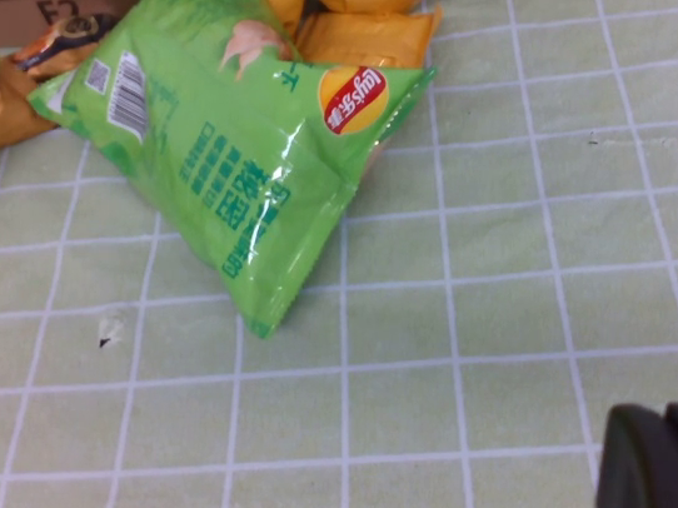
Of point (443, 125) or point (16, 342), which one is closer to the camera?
point (16, 342)

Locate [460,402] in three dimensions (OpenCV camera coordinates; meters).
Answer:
(0.051, 0.062, 0.316)

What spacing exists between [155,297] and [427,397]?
13.9cm

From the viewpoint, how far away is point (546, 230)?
35.6 centimetres

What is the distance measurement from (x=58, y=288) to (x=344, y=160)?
0.157 meters

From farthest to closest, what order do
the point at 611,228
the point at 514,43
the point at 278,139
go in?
1. the point at 514,43
2. the point at 611,228
3. the point at 278,139

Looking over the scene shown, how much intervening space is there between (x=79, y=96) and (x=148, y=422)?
179mm

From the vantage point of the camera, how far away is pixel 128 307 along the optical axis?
36.5cm

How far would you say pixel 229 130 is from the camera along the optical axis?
0.331m

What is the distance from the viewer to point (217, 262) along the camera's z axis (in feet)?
1.103

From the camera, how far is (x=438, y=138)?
1.299 ft

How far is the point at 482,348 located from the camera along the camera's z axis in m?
0.328

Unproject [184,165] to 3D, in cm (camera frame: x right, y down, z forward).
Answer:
(-7.0, -4.0, 34.5)

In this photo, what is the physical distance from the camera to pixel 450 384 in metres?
0.321

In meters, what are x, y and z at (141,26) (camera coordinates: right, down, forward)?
(-0.096, -0.111, 0.377)

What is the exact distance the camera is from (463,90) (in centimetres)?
41.2

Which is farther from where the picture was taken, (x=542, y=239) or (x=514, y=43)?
(x=514, y=43)

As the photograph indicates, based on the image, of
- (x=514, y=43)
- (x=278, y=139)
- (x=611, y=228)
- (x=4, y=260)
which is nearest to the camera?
(x=278, y=139)

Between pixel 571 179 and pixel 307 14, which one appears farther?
pixel 307 14

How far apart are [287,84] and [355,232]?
0.083 meters

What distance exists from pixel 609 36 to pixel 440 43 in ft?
0.303

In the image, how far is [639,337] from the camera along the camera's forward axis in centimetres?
32.0

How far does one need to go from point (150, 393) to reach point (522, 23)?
28.6 cm
